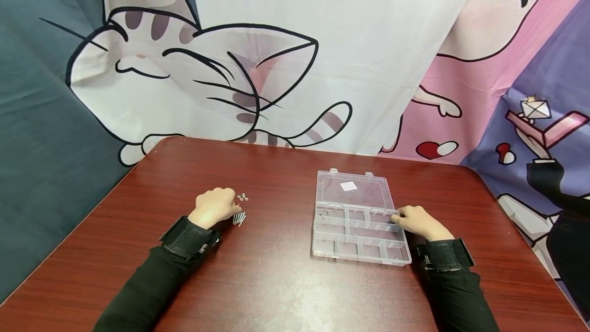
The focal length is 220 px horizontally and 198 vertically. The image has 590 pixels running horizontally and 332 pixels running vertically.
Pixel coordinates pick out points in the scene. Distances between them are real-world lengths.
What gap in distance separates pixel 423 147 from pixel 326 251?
459 millimetres

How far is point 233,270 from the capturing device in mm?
425

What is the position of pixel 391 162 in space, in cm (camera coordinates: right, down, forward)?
(29.5, -1.6, 72.9)

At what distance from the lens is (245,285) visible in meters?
0.406

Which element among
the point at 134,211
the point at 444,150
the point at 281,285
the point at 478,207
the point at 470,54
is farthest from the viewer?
the point at 444,150

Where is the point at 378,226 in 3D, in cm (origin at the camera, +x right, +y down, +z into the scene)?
(17.4, 15.1, 50.2)

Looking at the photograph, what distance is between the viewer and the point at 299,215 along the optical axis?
1.707 ft

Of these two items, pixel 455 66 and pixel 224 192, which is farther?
pixel 455 66

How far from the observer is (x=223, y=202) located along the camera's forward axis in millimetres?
404

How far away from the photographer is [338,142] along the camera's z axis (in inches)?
26.61

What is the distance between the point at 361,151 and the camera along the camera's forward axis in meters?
0.697

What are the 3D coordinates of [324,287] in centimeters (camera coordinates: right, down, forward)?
(4.2, 25.0, 40.8)

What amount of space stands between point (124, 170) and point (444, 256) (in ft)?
2.465

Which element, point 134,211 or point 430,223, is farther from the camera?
point 134,211

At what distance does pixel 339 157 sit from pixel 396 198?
8.73 inches

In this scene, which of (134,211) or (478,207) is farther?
(478,207)

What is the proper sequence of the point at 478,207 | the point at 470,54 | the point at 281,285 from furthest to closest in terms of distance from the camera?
the point at 478,207 > the point at 470,54 > the point at 281,285

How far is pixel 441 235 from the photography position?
408 mm

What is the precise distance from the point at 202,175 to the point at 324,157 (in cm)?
36.9

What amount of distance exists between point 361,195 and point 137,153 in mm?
726

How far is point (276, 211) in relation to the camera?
52.5 centimetres

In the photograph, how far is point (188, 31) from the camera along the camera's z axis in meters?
0.472

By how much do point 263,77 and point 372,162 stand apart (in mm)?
444
